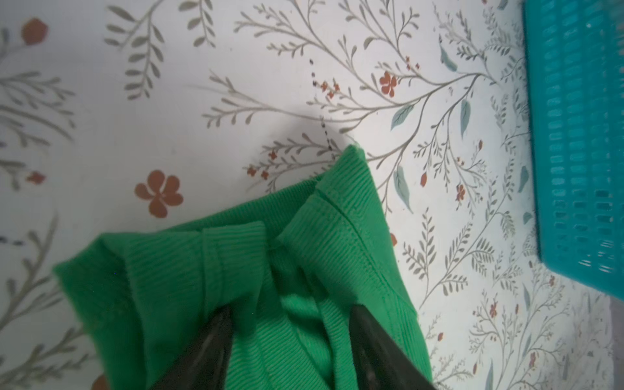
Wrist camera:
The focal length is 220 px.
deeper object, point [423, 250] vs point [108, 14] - Point [423, 250].
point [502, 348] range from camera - 0.21 meters.
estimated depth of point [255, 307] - 0.10 meters.
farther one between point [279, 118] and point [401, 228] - Point [401, 228].
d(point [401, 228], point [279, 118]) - 0.10 meters.
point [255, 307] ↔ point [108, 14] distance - 0.12 meters.
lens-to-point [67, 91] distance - 0.08 meters.
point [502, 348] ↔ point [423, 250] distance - 0.16 meters.
